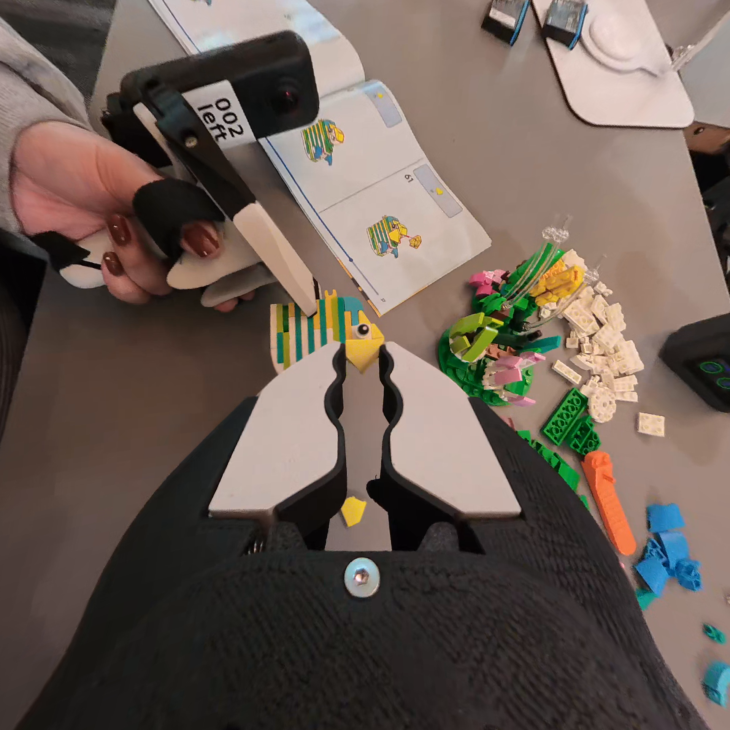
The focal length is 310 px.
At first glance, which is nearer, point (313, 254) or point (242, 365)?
point (242, 365)

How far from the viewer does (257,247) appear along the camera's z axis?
14.2 cm

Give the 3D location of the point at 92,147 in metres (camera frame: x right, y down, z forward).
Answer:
(-0.127, -0.101, 0.142)

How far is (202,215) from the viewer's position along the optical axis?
0.14 meters

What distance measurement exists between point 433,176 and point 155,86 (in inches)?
8.14

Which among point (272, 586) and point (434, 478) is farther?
point (434, 478)

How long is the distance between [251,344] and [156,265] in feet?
0.23

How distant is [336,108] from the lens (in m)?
0.26

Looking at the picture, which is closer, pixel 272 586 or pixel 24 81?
pixel 272 586

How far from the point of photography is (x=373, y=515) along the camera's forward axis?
8.00 inches

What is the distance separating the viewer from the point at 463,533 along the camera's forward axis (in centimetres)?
6.2

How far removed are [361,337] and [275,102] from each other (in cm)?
16.8

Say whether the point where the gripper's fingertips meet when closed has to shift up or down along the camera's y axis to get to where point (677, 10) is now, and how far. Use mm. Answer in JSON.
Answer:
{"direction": "up", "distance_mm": 456}

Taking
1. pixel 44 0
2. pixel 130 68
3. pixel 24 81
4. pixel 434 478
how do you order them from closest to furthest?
pixel 434 478, pixel 24 81, pixel 130 68, pixel 44 0

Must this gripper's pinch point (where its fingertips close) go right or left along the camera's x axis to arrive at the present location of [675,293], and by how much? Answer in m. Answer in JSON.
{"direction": "right", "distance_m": 0.295}

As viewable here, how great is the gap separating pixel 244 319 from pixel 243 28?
10.76 inches

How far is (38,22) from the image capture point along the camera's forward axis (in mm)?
1084

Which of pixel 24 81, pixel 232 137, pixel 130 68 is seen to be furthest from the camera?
pixel 130 68

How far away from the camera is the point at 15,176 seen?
145mm

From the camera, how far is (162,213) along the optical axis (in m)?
0.14

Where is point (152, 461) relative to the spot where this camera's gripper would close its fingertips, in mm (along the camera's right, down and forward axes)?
(-130, 67, 44)

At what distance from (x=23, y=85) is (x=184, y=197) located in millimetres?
102

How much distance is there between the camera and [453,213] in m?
0.27

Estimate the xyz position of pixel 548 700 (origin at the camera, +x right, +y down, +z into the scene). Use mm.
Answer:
(23, 42, 38)

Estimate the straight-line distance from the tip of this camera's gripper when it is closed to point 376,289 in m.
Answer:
0.11

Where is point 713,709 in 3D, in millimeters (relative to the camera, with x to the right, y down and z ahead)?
(240, 238, 211)

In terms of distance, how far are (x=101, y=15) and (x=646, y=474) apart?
2.04 metres
